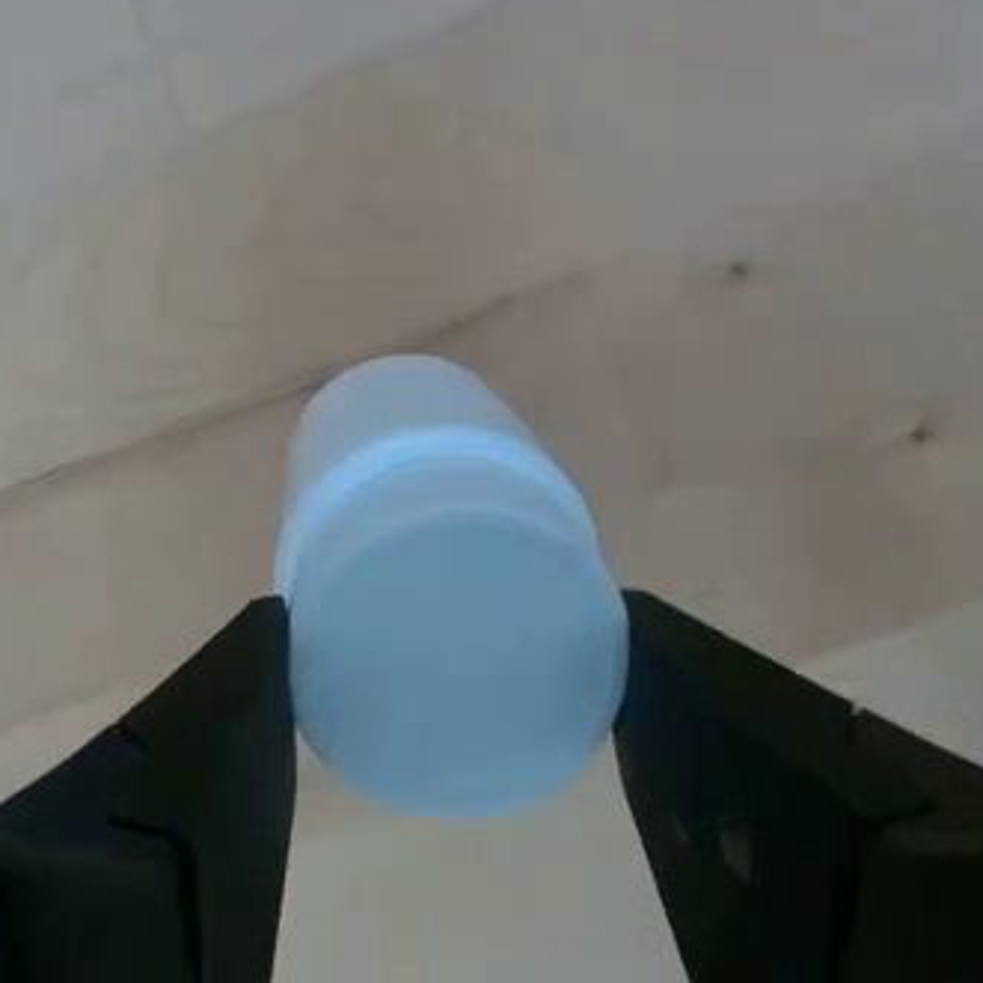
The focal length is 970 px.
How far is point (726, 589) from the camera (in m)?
0.204
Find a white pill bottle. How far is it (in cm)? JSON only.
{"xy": [441, 583], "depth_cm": 9.5}
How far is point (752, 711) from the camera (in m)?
0.074
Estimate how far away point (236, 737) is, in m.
0.073
